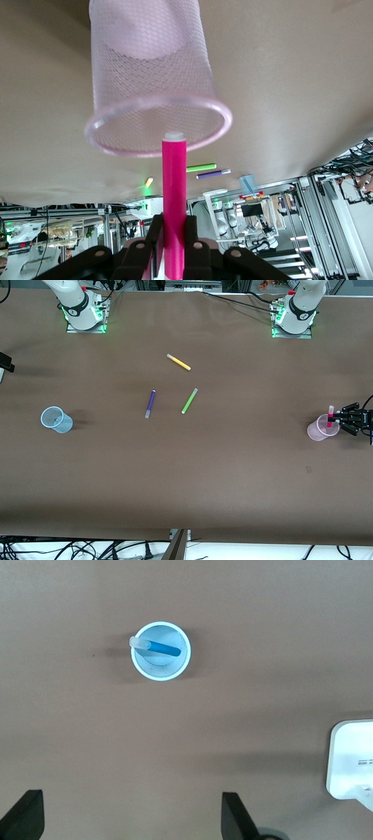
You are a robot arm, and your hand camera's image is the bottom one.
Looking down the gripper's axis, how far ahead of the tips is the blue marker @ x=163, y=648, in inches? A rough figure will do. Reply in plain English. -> In the pointing direction, the distance still to close between the jaws and the blue marker @ x=163, y=648 is 14 in.
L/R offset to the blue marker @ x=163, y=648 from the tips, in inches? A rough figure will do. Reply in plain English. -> In the left-right direction, the blue marker @ x=163, y=648 is displaced from the claw by 1 in right.
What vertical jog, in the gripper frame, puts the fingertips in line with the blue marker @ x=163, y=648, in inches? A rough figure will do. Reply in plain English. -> The gripper's vertical error to the blue marker @ x=163, y=648, expressed in its own frame, is 3 in up.
